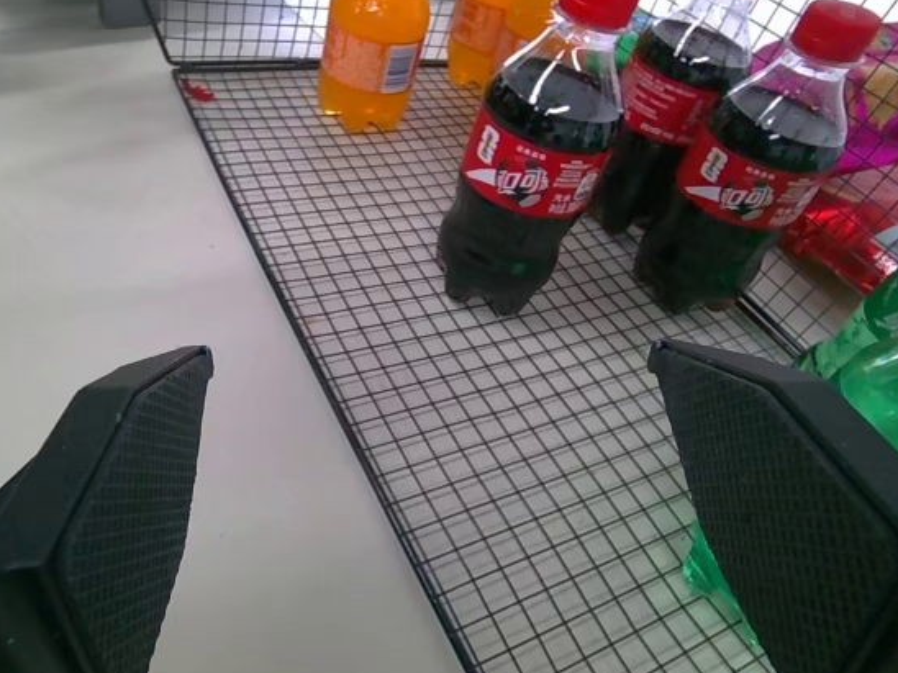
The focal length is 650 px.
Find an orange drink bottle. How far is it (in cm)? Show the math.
Pixel: (379, 7)
Opposite edges: (328, 21), (423, 40)
Size in pixels = √((423 − 328)² + (40 − 21)²) = 97 px
Physical size ≈ 5.8 cm
Distance = focal length × physical size ÷ size in pixels = 650 × 5.8 ÷ 97 = 38.9 cm
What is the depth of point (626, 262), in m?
0.386
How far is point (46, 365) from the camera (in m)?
0.259
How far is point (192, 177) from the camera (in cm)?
36.5
